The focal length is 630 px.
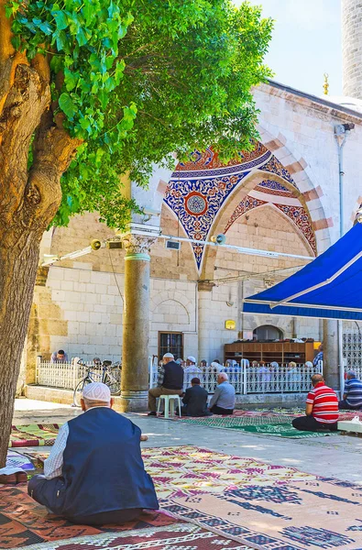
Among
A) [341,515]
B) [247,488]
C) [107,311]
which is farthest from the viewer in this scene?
[107,311]

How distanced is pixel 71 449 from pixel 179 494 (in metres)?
1.05

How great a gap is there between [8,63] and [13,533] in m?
2.61

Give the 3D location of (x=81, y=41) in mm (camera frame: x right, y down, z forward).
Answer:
(-587, -1370, 3709)

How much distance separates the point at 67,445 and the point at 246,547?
0.94m

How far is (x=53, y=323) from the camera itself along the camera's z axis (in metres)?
12.8

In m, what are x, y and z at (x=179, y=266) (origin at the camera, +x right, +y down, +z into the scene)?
(-0.04, -0.20, 14.76)

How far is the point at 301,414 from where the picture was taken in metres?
9.08

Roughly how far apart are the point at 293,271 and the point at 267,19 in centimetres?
926

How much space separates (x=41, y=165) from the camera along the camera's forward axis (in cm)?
412

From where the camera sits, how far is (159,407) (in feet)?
28.7

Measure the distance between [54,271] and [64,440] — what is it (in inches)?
399

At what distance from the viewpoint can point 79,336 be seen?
13125mm

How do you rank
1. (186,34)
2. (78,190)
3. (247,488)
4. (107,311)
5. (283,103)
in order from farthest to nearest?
1. (107,311)
2. (283,103)
3. (186,34)
4. (78,190)
5. (247,488)

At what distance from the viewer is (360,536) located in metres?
2.91

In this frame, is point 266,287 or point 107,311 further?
point 266,287

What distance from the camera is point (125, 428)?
3.06 meters

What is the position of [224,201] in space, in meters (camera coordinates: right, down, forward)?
(0.95, -1.62, 13.87)

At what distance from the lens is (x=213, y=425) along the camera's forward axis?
7.52 metres

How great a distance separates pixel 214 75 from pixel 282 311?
12.3 feet

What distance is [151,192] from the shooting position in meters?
9.22

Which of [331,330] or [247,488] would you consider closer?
[247,488]

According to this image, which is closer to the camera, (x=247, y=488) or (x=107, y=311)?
(x=247, y=488)
